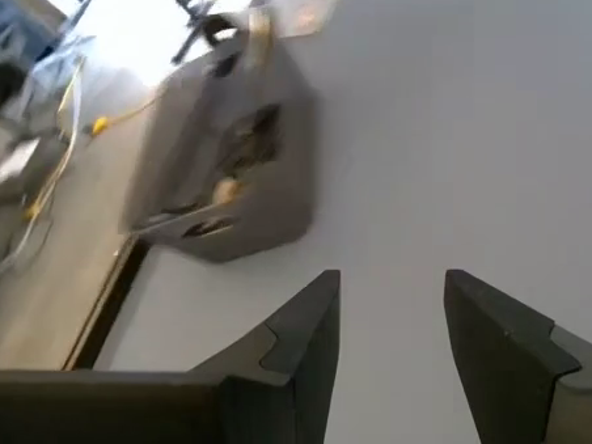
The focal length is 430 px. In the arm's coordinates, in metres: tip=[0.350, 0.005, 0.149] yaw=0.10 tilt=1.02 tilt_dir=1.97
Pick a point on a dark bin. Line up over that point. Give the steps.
Dark bin: pixel (232, 169)
Where the gripper would land: (499, 399)
Offset right in the image ≈ -0.195 m
Offset up in the image ≈ 0.209 m
Image right, in the arm's axes = (cos(yaw), sin(yaw)) = (cos(0.10), sin(0.10)) = (0.995, 0.100)
Image up, in the arm's axes = (-sin(yaw), cos(yaw)) = (-0.100, 0.995)
Move = offset right × image right + offset up × image up = -0.195 × (0.995, 0.100) + 0.209 × (-0.100, 0.995) = (-0.215, 0.188) m
Goal = tip + move = (0.350, 0.005) + (-0.215, 0.188) = (0.135, 0.193) m
Distance to move = √((-0.215)² + 0.188²) = 0.286 m
Lined up to begin with (within 0.02 m)? 0.286 ≥ 0.02, so no
